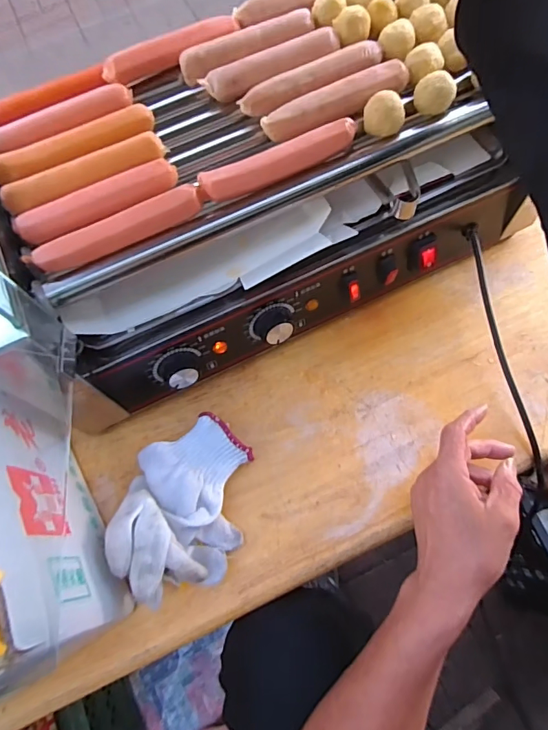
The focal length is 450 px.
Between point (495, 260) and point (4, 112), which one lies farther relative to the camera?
point (495, 260)

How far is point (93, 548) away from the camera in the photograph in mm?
406

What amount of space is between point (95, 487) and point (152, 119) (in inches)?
14.72

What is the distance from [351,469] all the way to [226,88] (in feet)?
1.274

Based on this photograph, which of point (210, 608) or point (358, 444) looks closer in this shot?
point (210, 608)

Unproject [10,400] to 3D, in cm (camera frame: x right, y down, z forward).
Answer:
(-22.9, 3.1, 39.3)

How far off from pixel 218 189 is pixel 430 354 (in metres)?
0.304

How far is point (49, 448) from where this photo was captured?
41.8 centimetres

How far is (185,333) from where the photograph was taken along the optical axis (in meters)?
0.435

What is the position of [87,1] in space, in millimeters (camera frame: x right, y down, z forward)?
(-716, -1396, 1734)

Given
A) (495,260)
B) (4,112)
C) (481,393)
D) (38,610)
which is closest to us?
(38,610)

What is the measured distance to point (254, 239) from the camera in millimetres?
445

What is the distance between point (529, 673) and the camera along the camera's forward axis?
87.8 centimetres

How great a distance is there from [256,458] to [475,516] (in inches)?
8.76

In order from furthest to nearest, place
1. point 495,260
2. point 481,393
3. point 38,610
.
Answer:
point 495,260
point 481,393
point 38,610

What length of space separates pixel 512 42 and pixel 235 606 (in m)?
0.504

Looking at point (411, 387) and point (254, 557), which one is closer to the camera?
point (254, 557)

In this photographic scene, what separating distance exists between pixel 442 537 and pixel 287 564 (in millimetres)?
158

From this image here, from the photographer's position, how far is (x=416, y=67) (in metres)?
0.398

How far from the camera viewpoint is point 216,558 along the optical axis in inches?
16.67

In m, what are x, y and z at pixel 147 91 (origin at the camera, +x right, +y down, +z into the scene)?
(-0.123, -0.265, 0.438)

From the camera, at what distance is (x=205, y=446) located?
1.500 feet

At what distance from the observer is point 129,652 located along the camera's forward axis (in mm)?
425
